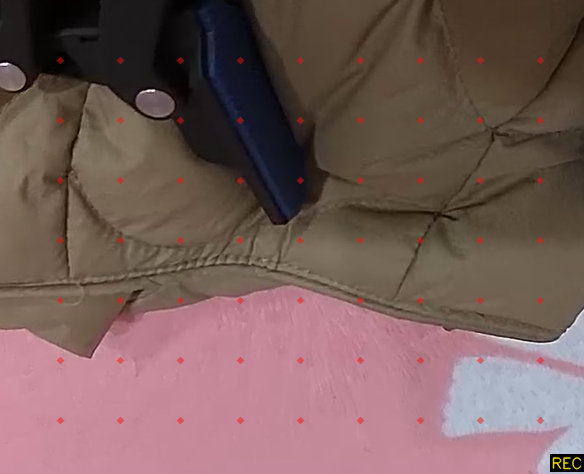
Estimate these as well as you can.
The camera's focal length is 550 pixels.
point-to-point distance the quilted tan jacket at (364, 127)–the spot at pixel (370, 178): 0.6 inches.
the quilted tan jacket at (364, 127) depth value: 4.3 inches.
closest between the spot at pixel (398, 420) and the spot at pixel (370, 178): The spot at pixel (370, 178).
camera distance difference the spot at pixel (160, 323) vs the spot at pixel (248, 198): 1.8 inches.
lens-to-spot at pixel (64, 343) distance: 6.0 inches.
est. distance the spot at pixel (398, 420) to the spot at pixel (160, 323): 3.6 inches.
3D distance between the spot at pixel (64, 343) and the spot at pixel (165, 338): 1.5 inches.
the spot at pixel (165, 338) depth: 7.0 inches.
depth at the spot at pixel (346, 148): 4.5 inches.
